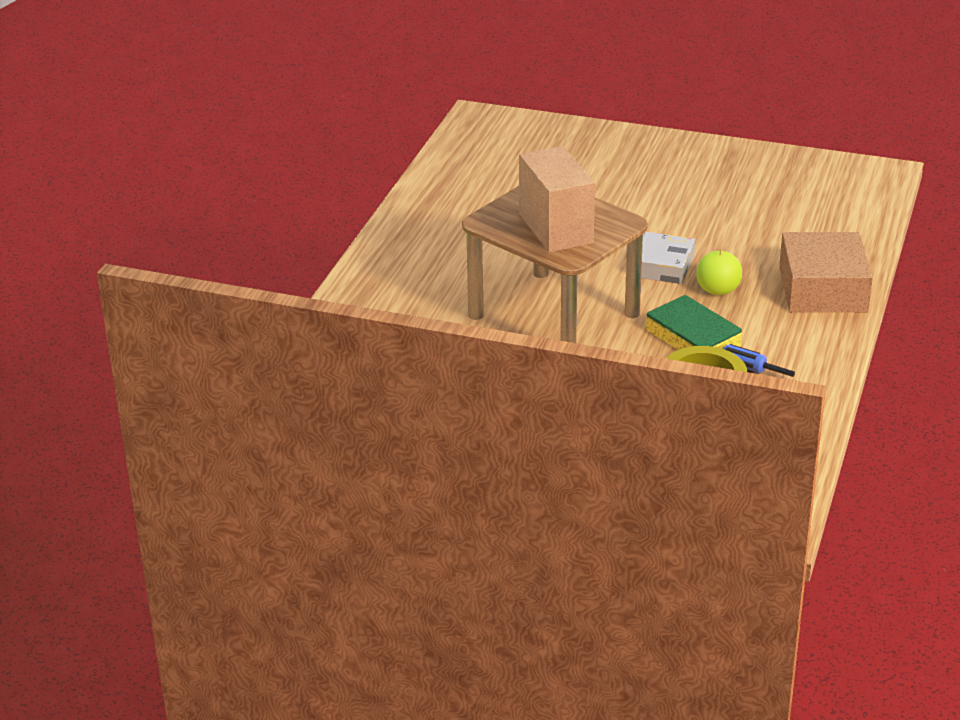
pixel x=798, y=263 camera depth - 8.4 feet
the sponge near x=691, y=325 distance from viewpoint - 8.2 feet
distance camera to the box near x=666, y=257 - 8.7 feet
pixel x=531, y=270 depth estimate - 8.8 feet
